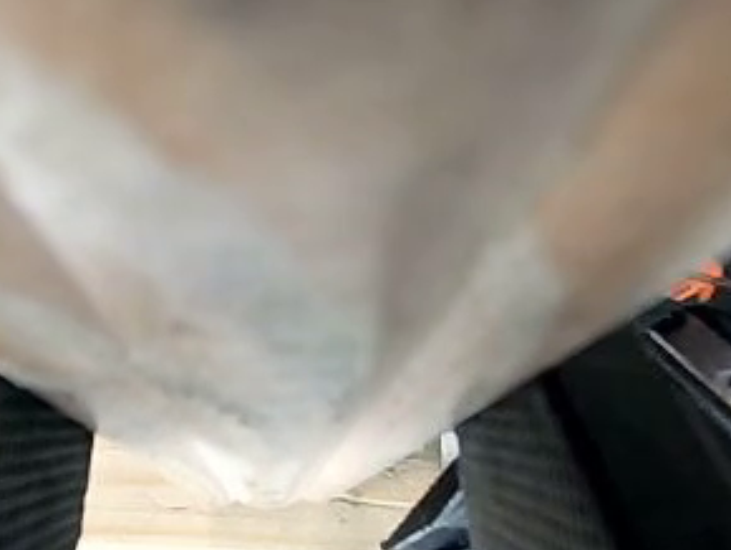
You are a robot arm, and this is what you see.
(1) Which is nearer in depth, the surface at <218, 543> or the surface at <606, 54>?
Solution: The surface at <606, 54>
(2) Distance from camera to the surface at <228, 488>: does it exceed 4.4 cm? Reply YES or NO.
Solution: YES
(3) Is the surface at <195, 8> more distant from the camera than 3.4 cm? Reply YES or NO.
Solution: YES
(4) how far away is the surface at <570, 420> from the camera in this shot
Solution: 6.7 cm
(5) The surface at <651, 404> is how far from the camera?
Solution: 6.9 cm
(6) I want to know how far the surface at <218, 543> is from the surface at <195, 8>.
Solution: 18.4 cm
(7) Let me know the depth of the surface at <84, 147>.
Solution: 5.2 cm
